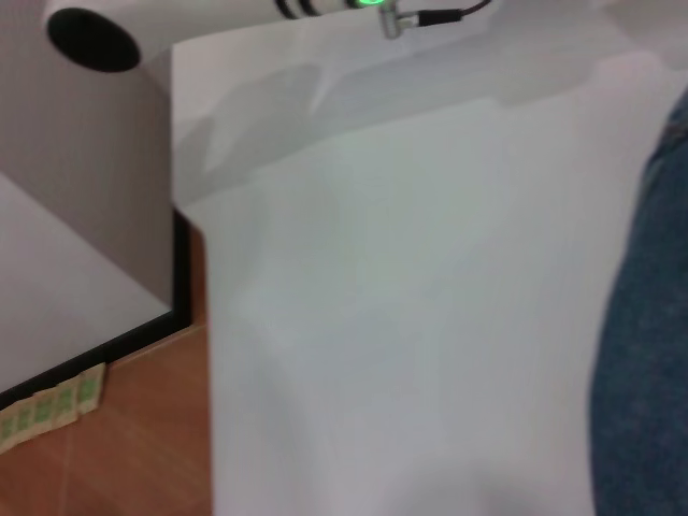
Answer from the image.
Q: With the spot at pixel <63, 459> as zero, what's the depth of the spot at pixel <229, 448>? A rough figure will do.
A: -100 cm
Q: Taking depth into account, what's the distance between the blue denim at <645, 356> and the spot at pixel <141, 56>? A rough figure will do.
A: 27 cm
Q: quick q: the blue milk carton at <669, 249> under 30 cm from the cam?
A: There isn't a blue milk carton in this view.
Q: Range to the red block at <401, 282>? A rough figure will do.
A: I can't answer that: there isn't a red block in the photo.
